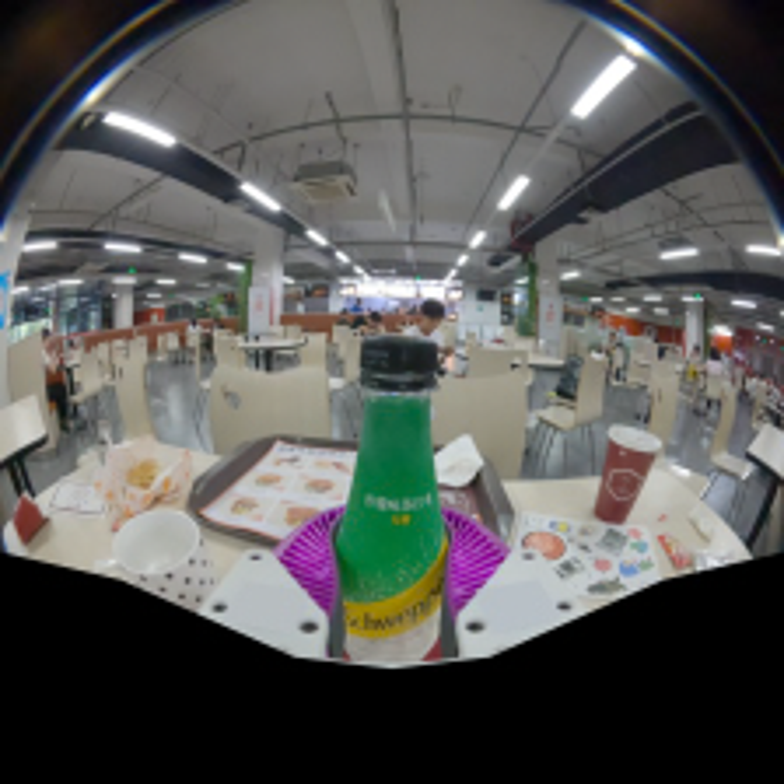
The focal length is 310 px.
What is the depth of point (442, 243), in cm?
652.1
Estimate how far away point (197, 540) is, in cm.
17.9
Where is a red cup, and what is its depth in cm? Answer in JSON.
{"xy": [631, 453], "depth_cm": 28.8}
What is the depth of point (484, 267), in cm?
681.4
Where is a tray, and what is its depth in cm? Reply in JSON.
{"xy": [484, 498], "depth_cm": 37.5}
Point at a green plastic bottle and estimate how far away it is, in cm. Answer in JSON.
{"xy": [390, 544], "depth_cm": 9.2}
